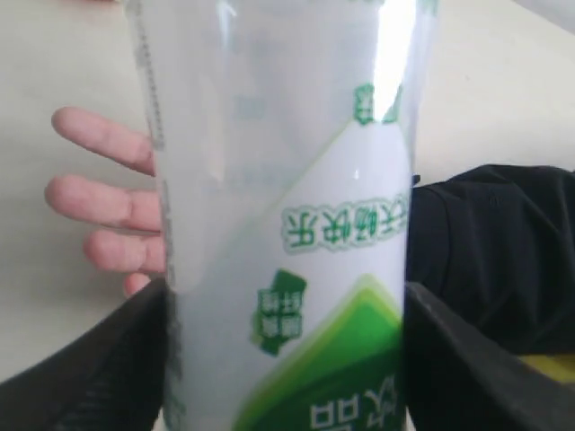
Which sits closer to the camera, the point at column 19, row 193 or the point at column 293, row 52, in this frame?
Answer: the point at column 293, row 52
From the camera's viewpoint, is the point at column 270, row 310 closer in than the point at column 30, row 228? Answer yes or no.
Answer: yes
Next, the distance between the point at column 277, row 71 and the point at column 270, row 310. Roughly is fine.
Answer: 4 centimeters
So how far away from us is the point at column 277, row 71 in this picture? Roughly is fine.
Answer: 8 centimeters
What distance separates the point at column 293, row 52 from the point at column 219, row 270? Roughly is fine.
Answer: 4 centimeters
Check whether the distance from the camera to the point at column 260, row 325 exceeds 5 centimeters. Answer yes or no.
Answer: yes
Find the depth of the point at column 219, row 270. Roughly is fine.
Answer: 8 centimeters
